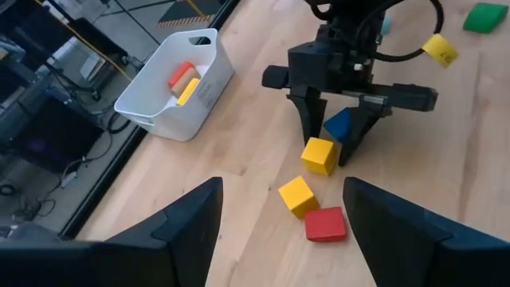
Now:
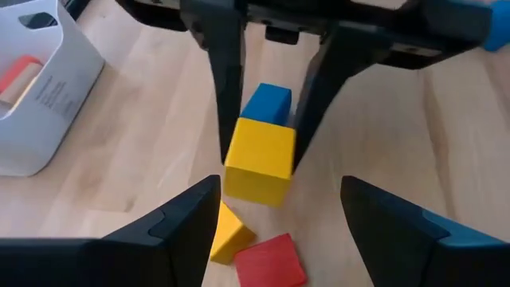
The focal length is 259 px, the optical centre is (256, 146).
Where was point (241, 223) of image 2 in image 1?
[312, 194]
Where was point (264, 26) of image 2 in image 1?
hidden
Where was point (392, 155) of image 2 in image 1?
[429, 174]
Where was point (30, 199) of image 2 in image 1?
[183, 156]
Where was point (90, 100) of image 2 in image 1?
[222, 97]
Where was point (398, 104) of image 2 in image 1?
[447, 139]
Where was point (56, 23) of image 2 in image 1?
[209, 43]
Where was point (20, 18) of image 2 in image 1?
[190, 39]
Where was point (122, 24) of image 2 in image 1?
[248, 42]
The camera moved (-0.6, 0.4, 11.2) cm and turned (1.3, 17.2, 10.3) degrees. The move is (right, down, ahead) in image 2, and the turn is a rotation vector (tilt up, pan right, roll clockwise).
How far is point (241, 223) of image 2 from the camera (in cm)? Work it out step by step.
In image 1: (312, 194)
Lens distortion: small
Without the rotation = (312, 194) rotated by (-1.3, -17.2, -10.3) degrees = (242, 195)
Parallax in y = 195 − 223 = -28 px
Pixels from centre = 195 − 146 = 49 px
Depth = (focal length × move down − pixels from centre × move ahead) / parallax = (259 × 0.4 − 49 × 11.2) / (-28) = (103.6 − 548.8) / (-28) = -445.2 / (-28) = 15.9 cm
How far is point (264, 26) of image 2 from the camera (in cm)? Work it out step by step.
In image 1: hidden, so can't triangulate
Depth ≈ 30.2 cm
